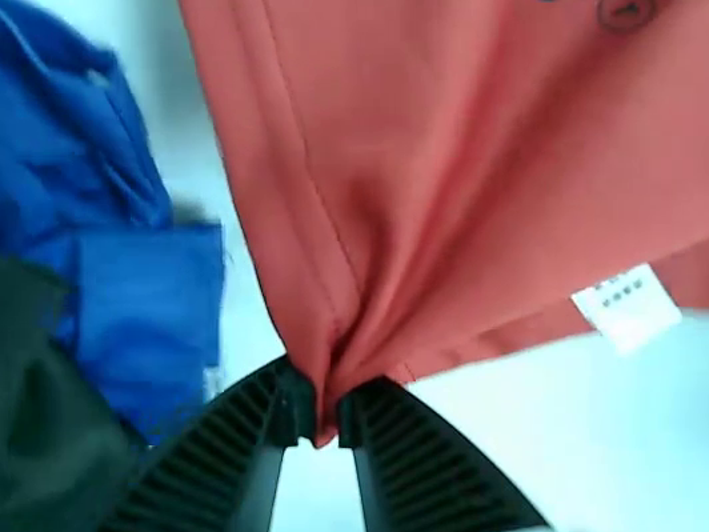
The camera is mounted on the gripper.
Please compute the straight-line distance between the surface at (336, 364) and the surface at (585, 460).
165 millimetres
Out of the surface at (9, 468) and the surface at (336, 364), which one is the farther away?
the surface at (9, 468)
Find which of the surface at (219, 199) and the surface at (20, 354) lies farther from the camera.
the surface at (219, 199)
